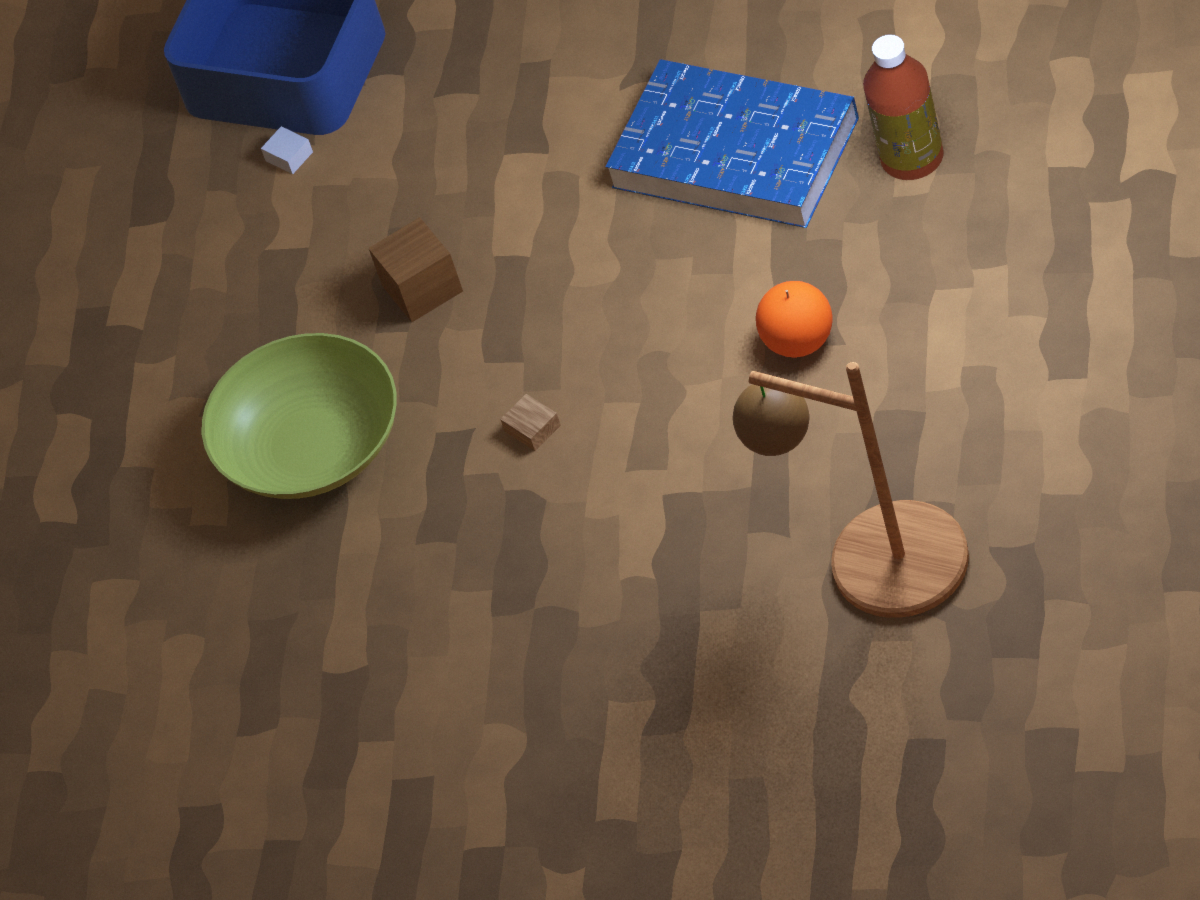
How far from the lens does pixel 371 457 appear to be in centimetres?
456.4

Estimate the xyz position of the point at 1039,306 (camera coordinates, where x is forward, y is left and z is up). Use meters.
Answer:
(4.577, -0.418, 0.136)

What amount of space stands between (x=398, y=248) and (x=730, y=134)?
1.137 ft

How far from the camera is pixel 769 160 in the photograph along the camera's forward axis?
470.5 cm

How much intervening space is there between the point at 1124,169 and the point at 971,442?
348 millimetres

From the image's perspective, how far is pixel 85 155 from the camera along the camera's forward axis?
4.931 m

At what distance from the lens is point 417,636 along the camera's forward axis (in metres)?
4.488

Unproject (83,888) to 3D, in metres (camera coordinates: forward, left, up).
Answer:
(4.392, 0.471, -0.400)

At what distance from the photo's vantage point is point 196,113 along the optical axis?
4.926 m

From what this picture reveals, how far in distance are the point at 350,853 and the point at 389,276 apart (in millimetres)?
627

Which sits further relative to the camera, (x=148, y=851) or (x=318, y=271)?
(x=318, y=271)

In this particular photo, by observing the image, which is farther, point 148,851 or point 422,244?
point 422,244

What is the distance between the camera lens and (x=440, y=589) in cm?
451.5

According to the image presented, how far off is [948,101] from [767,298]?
32.9 cm

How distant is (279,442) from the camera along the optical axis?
15.263 feet

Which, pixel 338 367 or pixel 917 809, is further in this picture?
pixel 338 367

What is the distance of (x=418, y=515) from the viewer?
180.00 inches
